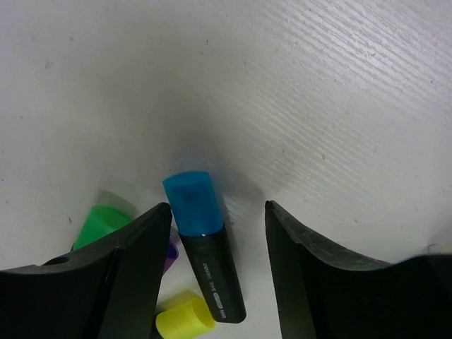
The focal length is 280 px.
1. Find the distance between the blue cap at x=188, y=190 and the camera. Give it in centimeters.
13.8 centimeters
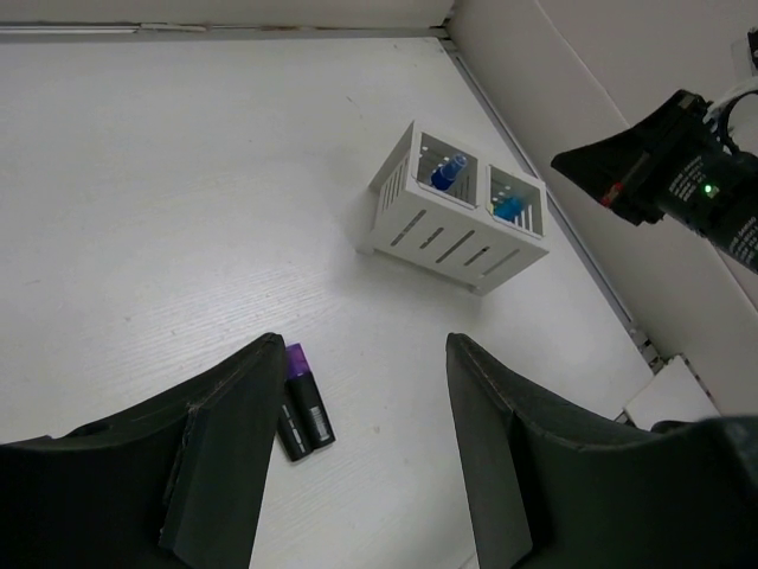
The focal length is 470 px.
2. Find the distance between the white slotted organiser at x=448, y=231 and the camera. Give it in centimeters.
51.7 centimeters
